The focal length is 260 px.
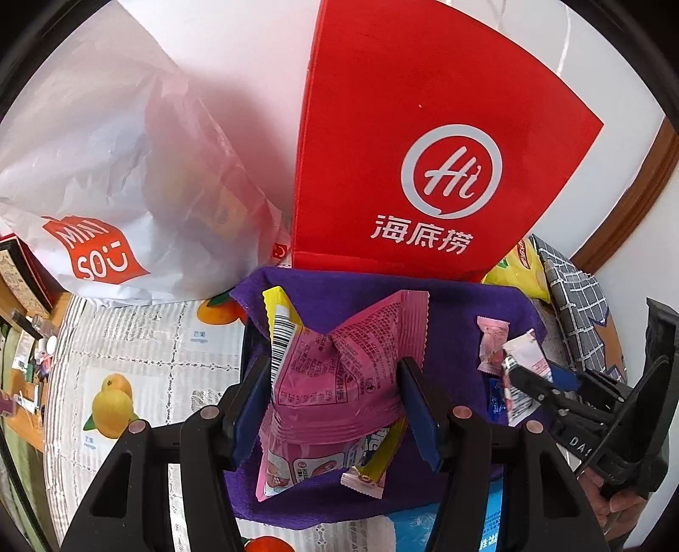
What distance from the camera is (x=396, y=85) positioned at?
0.110 metres

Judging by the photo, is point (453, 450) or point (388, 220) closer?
point (453, 450)

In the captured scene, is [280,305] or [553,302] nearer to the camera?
[280,305]

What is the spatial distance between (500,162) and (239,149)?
242 mm

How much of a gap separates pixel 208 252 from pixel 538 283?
432 millimetres

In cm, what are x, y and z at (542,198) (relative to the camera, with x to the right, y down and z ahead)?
(18.6, -8.7, 16.7)

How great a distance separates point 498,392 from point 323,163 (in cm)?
27.3

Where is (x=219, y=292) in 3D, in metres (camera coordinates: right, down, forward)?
(-0.111, -0.002, 0.233)

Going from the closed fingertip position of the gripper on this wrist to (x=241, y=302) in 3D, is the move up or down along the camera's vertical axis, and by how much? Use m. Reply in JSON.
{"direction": "up", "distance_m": 0.029}

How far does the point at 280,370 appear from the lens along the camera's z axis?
0.087 m

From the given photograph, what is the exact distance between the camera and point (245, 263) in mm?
228

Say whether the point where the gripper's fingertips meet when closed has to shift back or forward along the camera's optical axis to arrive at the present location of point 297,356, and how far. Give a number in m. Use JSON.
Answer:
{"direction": "back", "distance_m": 0.039}

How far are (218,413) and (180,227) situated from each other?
12.8 cm

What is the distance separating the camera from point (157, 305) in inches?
8.87

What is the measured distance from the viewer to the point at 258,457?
0.495 ft

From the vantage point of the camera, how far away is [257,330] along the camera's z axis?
20.8 cm

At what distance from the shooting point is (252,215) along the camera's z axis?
0.708ft

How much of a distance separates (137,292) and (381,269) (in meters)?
0.236

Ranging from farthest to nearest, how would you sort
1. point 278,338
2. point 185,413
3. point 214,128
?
1. point 185,413
2. point 214,128
3. point 278,338

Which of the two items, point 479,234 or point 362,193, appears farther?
point 479,234

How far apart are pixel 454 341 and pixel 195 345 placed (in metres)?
0.261

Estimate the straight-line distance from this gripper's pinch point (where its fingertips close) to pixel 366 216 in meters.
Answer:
0.121

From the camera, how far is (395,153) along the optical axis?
151 millimetres

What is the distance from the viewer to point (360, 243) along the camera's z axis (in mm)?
224

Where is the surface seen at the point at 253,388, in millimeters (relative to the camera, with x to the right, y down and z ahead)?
(-28, 32, 83)

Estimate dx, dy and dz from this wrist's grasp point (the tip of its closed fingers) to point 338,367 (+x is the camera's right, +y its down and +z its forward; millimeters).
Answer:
(1, -7, -32)

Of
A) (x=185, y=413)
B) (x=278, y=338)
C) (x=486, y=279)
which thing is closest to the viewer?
(x=278, y=338)
